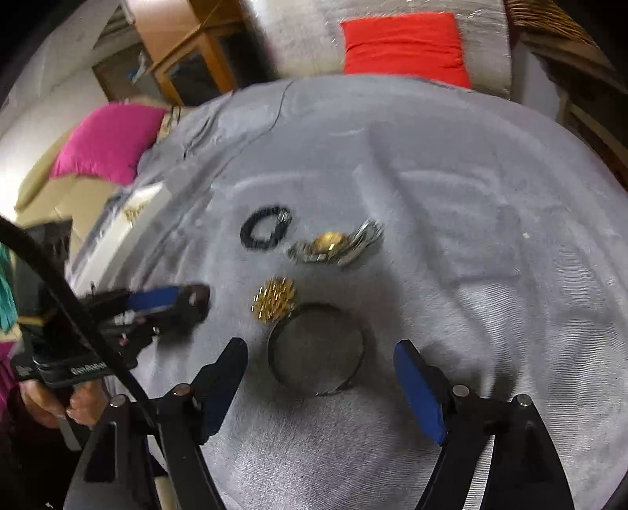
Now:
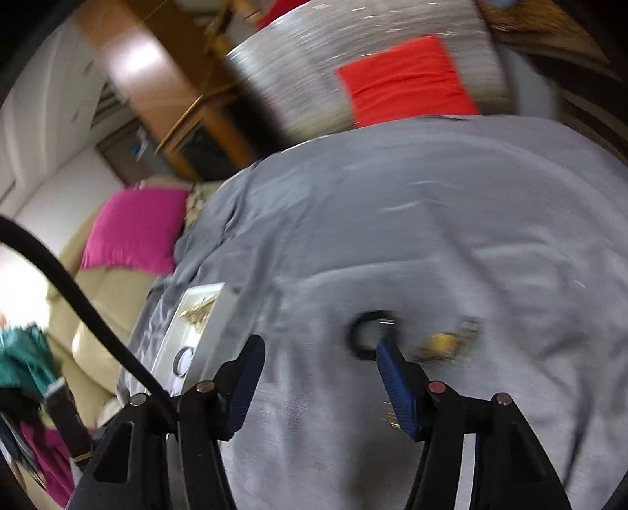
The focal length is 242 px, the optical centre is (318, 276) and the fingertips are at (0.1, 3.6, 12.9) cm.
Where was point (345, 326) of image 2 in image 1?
[247, 219]
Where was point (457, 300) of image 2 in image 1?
[364, 207]
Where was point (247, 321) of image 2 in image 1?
[174, 217]
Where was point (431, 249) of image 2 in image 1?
[355, 165]
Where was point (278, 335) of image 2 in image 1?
[193, 230]
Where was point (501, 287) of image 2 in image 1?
[418, 204]
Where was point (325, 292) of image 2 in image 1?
[245, 194]
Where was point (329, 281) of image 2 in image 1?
[254, 186]
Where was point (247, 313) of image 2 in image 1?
[176, 210]
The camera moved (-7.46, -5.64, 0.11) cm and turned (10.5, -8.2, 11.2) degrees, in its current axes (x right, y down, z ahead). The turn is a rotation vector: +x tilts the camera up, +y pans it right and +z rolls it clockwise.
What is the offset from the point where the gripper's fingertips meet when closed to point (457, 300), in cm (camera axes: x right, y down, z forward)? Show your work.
Same point in image 1: (364, 207)
Lens distortion: too large to triangulate
Depth ≈ 20.6 cm
Right of the camera ≈ 13.4 cm
Down from the camera ≈ 2.4 cm
Offset = (right, down, depth) - fingertips = (13.4, 2.4, 20.6) - (0.1, 3.6, 12.9) = (13.3, -1.2, 7.7) cm
If I closed now, would that point be between the fingertips? no
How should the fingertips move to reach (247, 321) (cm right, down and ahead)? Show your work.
Same point in image 1: (174, 217)
Lens distortion: too large to triangulate
Depth ≈ 35.3 cm
Right of the camera ≈ -10.8 cm
Down from the camera ≈ 6.8 cm
Offset = (right, down, depth) - fingertips = (-10.8, 6.8, 35.3) - (0.1, 3.6, 12.9) = (-10.9, 3.2, 22.4) cm
If I closed now, would that point be between the fingertips? no
